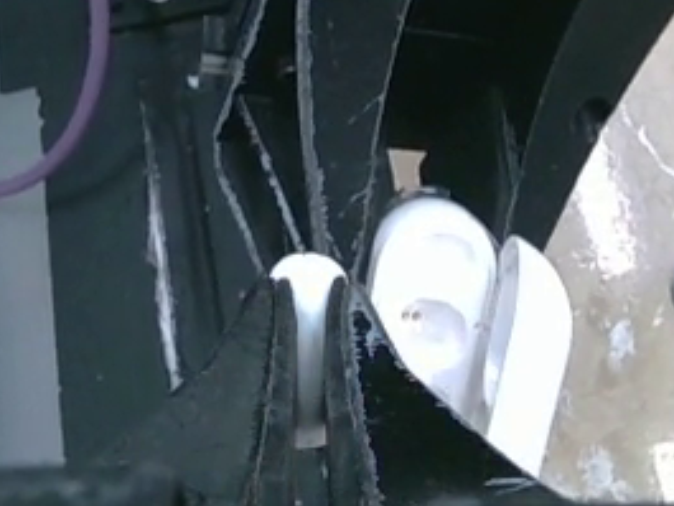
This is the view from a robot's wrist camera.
Between the spot at (415, 130) and the spot at (169, 29), the greater distance from the camera belongs to the spot at (169, 29).
Between the spot at (258, 54) and the spot at (39, 428), the greater distance from the camera belongs to the spot at (39, 428).
Between the spot at (128, 230) and the spot at (563, 90), the greater distance from the camera belongs to the spot at (128, 230).
The z-distance from the camera to the spot at (57, 303) is 418 mm.
The direct distance between the spot at (39, 428) and the spot at (169, 29) works out to 181 mm.
The direct distance between the spot at (128, 230) and the spot at (57, 303) works out to 42 mm.
